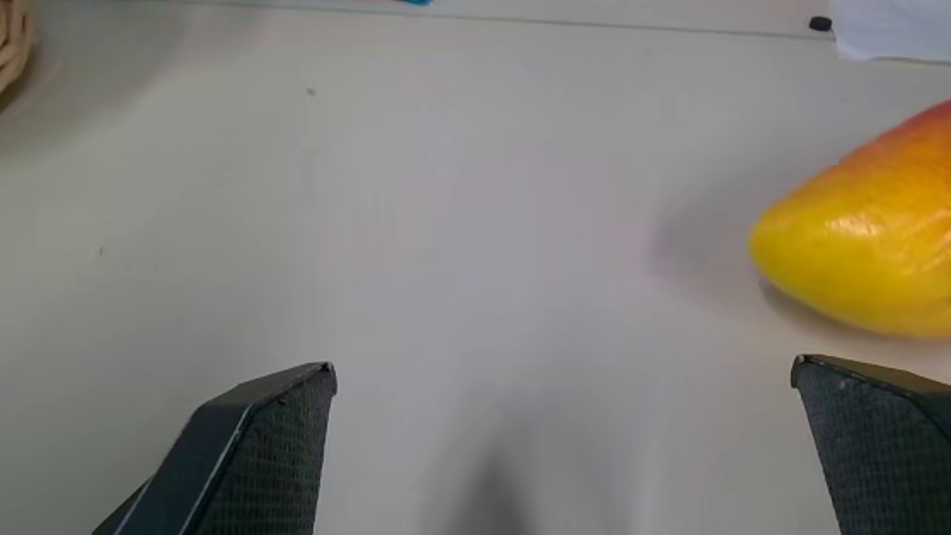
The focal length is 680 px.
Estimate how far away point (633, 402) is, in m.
0.158
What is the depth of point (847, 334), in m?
0.176
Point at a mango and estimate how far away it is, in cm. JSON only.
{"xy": [922, 237], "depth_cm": 15.0}
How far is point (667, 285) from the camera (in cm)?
18.7
